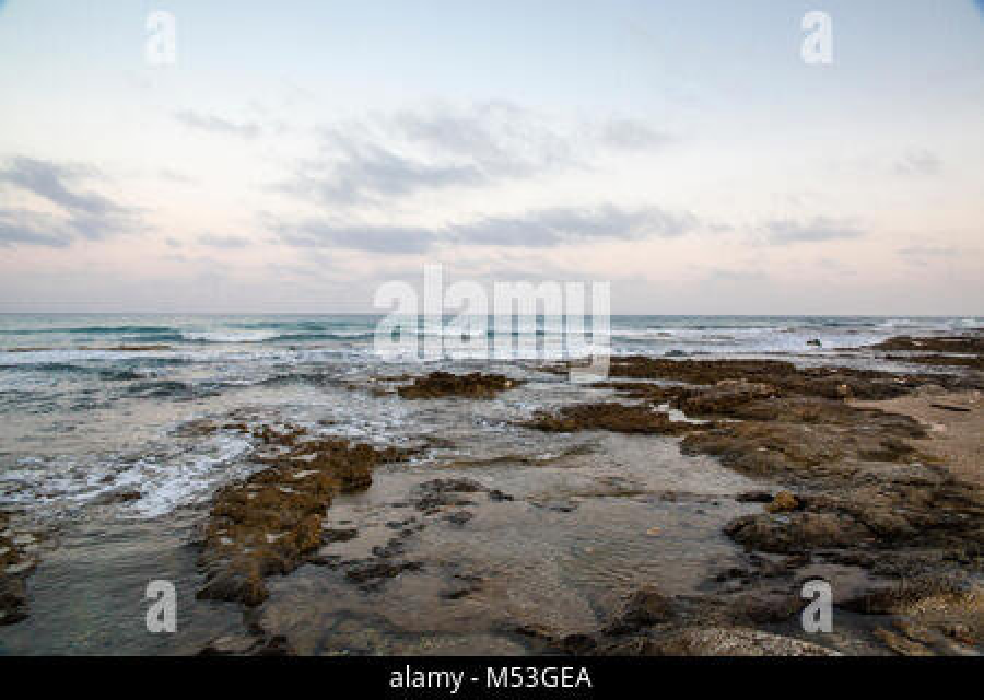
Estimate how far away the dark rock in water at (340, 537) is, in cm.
505.9
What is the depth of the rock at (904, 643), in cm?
291.0
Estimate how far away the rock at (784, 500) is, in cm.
561.7
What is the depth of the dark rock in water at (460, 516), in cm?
550.0
